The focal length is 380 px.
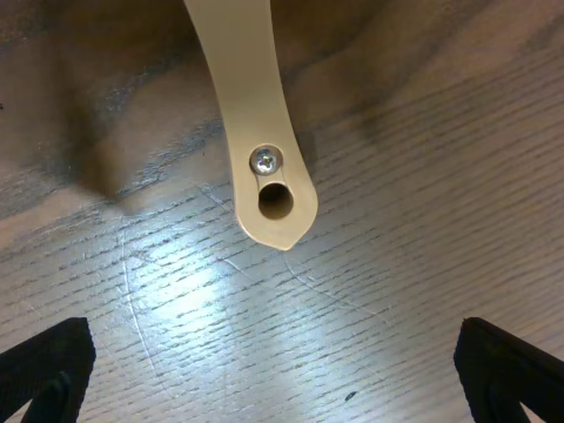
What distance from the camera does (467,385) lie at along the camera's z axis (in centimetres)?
9.4

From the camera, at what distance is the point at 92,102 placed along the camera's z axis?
0.107 m

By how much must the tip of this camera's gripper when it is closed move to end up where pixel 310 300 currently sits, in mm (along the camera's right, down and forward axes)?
(14, 0, 52)

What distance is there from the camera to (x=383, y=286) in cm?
15.0

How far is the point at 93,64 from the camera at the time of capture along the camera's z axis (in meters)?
0.103

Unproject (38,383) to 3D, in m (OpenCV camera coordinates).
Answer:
(-0.049, 0.034, 0.074)

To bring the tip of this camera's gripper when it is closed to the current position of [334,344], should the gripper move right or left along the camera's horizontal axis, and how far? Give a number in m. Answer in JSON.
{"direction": "right", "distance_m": 0.024}

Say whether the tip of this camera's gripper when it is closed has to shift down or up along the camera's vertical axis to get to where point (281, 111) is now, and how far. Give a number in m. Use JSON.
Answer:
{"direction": "up", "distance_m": 0.061}

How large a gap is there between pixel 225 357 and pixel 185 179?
76 mm

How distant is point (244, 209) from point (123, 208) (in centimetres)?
4.1

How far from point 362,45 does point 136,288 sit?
10.9 centimetres

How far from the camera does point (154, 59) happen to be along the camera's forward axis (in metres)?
0.105

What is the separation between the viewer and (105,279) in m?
0.130

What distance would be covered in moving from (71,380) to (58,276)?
0.173 ft

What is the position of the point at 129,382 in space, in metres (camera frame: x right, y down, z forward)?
(-0.061, 0.068, 0.150)

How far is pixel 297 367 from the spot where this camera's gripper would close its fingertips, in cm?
7.3

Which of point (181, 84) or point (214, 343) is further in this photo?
point (214, 343)

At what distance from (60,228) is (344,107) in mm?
99

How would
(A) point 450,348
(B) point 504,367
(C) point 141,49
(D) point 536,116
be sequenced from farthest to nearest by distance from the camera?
(A) point 450,348 → (D) point 536,116 → (C) point 141,49 → (B) point 504,367

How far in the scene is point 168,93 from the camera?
4.31 inches

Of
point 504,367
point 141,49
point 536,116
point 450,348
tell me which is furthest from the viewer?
point 450,348

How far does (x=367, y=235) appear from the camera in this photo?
0.457 ft

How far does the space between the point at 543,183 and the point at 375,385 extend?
0.355 feet

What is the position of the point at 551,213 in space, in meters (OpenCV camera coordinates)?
(0.104, 0.001, 0.148)

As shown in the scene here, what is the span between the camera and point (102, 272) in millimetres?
129

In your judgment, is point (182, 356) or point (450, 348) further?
point (450, 348)
